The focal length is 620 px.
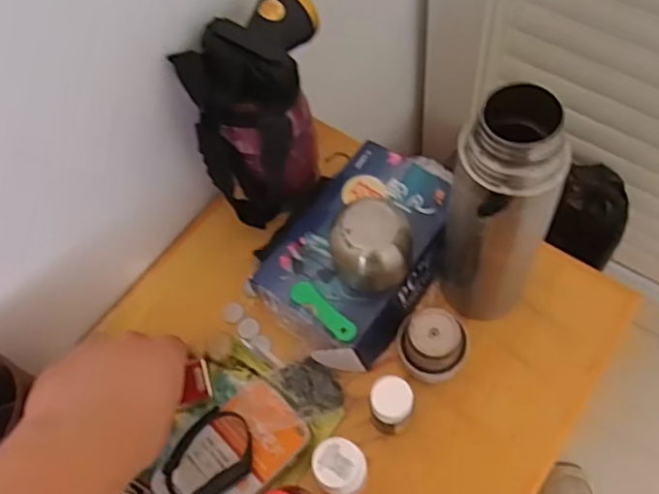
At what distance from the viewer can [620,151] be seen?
0.78 meters

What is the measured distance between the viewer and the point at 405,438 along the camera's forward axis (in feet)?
1.52

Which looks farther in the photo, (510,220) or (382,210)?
(382,210)

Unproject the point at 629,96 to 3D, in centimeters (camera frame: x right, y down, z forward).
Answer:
(36.4, -18.3, 73.0)

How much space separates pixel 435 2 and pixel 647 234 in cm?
47.1

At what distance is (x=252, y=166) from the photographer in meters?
0.50

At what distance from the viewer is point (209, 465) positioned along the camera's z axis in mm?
450

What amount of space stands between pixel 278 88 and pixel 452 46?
0.36 meters

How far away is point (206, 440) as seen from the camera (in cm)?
46.0

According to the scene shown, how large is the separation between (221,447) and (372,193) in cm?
22.9

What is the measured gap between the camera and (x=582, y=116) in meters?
0.78

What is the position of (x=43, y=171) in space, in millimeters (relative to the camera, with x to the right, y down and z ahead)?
(-193, -51, 432)

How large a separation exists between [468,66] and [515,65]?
0.243ft

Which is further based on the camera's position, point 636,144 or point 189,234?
point 636,144

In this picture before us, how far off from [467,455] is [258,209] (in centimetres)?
25.5

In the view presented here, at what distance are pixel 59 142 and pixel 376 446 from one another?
1.017 feet

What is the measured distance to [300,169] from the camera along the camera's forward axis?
20.41 inches

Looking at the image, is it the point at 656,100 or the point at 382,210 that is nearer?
the point at 382,210

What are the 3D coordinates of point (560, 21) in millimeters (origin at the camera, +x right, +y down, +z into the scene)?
(273, -266, 717)

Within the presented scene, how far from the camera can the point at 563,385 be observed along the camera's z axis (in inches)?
18.49

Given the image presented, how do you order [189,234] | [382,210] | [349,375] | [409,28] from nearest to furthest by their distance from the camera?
[382,210] → [349,375] → [189,234] → [409,28]

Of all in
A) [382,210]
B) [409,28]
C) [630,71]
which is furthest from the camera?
[409,28]

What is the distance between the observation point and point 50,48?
1.294 feet
